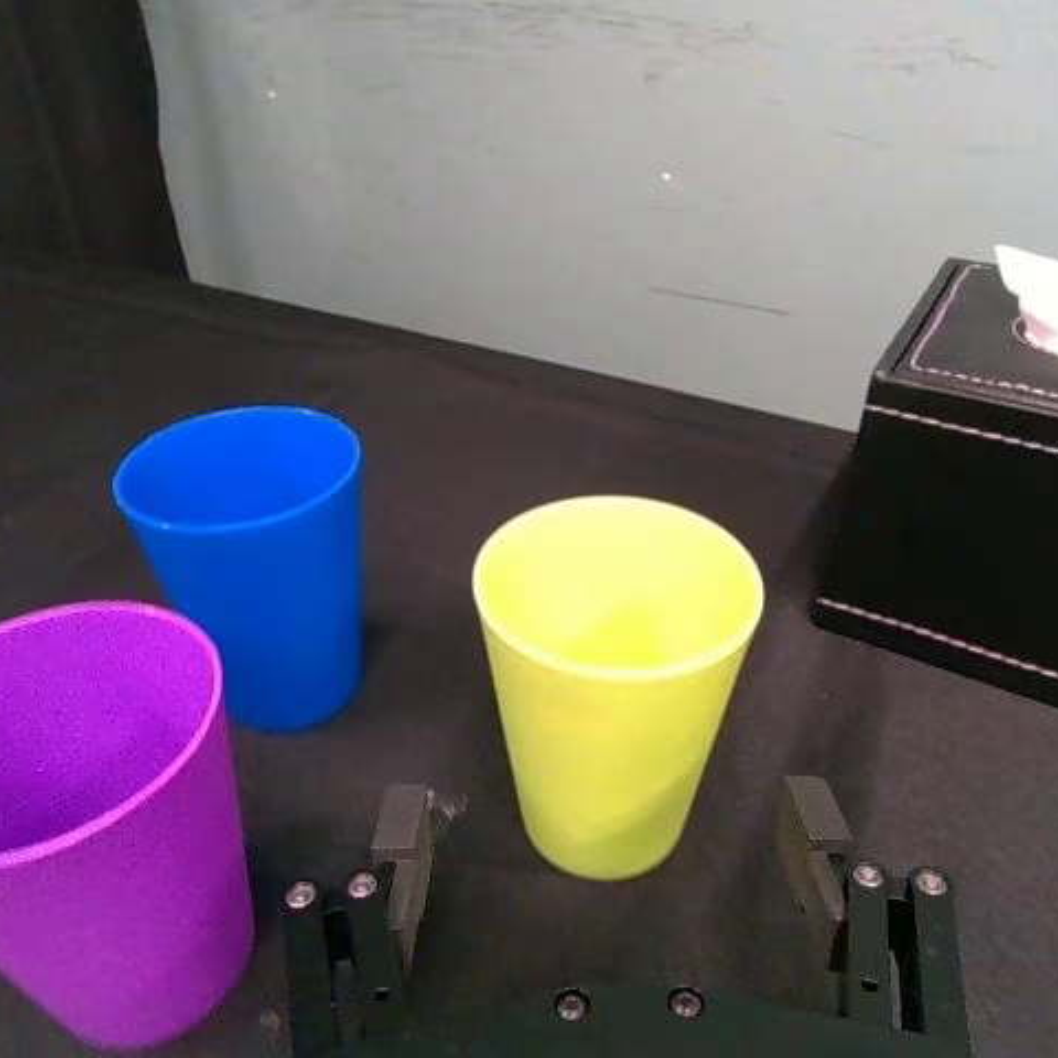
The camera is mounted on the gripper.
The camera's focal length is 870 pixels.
Q1. wondering how long the blue cup near [241, 497] is
A) 9.2cm B) 4.3cm
A1. A

Q2. How wide does the yellow-green cup near [618, 600] measure?
A) 5.4cm B) 1.1cm C) 2.5cm
A2. A

Q3. Width of the blue cup near [241, 497] greater than 8.9cm?
A) No B) Yes
A3. A

